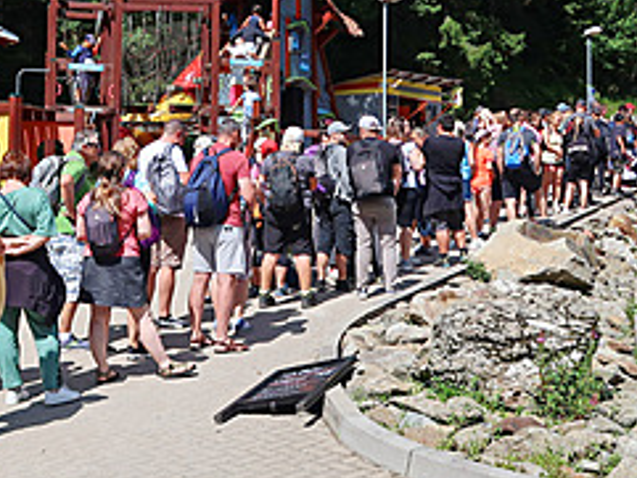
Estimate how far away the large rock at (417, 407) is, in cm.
665.6
